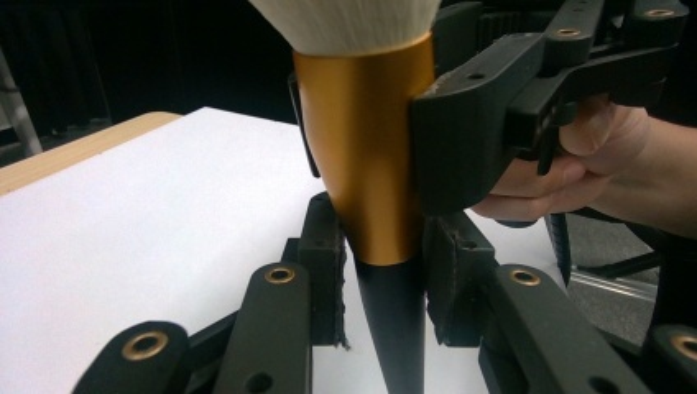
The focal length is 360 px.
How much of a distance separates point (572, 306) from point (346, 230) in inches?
1.82

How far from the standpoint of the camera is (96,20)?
48.38 inches

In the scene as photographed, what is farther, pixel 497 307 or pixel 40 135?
pixel 40 135

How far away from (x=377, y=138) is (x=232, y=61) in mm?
1348

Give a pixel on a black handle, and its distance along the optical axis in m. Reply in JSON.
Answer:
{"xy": [395, 329], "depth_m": 0.094}

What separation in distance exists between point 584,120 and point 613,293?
1460 millimetres

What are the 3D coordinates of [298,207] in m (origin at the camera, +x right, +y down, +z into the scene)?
(-0.050, 0.010, 0.358)

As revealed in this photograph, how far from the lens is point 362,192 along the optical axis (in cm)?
8.1

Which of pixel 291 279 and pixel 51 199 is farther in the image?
pixel 51 199

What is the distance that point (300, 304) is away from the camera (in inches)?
2.43

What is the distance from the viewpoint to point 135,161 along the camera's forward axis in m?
0.403

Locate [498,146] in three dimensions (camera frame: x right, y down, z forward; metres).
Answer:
(0.028, -0.009, 0.066)

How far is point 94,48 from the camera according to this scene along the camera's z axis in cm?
128.1

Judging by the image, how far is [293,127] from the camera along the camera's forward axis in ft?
1.761

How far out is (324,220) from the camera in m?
0.086

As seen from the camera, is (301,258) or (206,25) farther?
(206,25)

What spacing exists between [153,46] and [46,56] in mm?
964

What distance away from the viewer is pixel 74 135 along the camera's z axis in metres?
1.936
